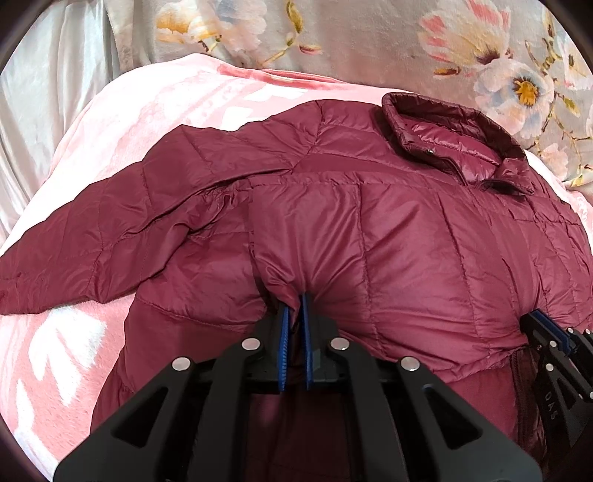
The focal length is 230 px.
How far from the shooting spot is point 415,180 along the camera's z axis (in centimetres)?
17.7

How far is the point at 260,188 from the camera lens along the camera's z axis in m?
0.161

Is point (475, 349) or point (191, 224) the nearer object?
point (475, 349)

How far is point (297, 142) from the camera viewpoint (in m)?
0.207

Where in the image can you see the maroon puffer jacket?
(407, 241)

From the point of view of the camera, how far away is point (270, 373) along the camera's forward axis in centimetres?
6.6

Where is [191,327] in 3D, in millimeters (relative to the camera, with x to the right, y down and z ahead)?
(-52, 43, 100)

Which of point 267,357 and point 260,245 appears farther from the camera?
point 260,245

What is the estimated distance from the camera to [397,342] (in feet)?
0.311

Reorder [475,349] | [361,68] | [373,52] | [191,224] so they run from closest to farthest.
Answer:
[475,349], [191,224], [373,52], [361,68]

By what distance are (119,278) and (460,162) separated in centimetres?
35.3

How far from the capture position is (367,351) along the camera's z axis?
0.070 meters

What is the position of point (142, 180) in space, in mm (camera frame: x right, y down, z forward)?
(-138, -55, 169)

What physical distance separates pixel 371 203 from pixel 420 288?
0.224 ft

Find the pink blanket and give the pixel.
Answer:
(74, 352)

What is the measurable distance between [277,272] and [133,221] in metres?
0.126

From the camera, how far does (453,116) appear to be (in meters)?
0.227

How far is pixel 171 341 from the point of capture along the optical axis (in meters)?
0.092

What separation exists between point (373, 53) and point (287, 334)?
1.433 feet
